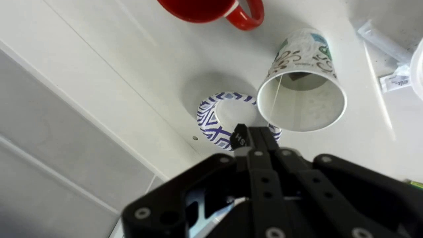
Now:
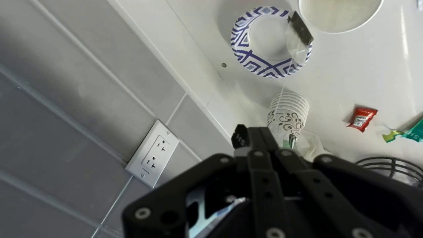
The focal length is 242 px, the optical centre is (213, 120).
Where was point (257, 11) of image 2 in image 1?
[220, 96]
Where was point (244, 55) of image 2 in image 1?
[213, 133]
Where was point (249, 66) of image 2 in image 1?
[220, 144]
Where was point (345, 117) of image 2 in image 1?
hidden
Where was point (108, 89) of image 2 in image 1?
[58, 196]
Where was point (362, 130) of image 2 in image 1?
hidden
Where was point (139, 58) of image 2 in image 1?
[97, 149]
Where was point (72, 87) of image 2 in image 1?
[9, 207]
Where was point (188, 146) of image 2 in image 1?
hidden
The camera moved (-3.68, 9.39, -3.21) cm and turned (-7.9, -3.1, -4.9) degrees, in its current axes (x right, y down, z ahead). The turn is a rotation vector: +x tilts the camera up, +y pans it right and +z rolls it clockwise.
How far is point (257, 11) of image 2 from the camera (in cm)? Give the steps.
Same point in image 1: (220, 96)
Lens distortion: small
With the camera's turn undone = (220, 96) rotated by (7.9, 3.1, 4.9) degrees = (237, 63)
Parallax in y = 63 - 11 = 52 px
Pixels from centre = 63 - 120 = -57 px
Depth = (focal length * move down - pixels from centre * move ahead) / parallax = (242 * 9.39 - (-57) * (-3.21)) / 52 = (2272.38 - 182.97) / 52 = 2089.41 / 52 = 40.2 cm
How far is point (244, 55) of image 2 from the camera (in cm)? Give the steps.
Same point in image 1: (213, 133)
Lens distortion: small
With the camera's turn undone = (213, 133) rotated by (7.9, 3.1, 4.9) degrees = (226, 100)
Parallax in y = 100 - 55 = 45 px
Pixels from centre = 100 - 120 = -20 px
Depth = (focal length * move down - pixels from centre * move ahead) / parallax = (242 * 9.39 - (-20) * (-3.21)) / 45 = (2272.38 - 64.2) / 45 = 2208.18 / 45 = 49.1 cm
